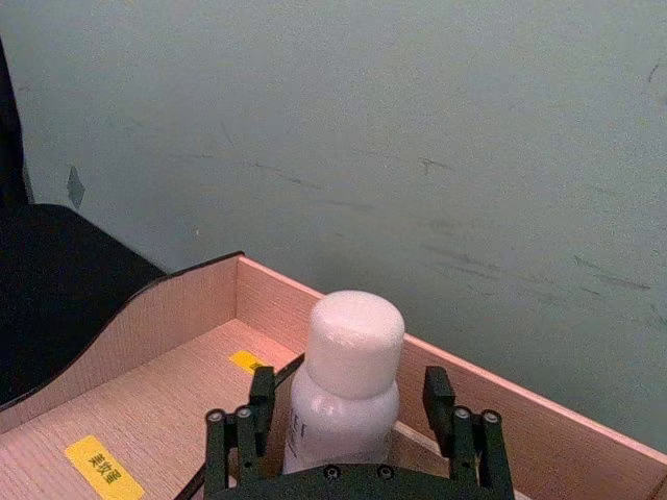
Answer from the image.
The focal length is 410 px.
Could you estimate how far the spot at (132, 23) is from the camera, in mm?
455 mm
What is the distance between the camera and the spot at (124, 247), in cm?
59.7 cm
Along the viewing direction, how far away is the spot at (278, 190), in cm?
38.3 cm
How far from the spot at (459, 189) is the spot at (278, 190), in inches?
6.8 in
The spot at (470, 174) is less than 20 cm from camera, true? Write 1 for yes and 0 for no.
0
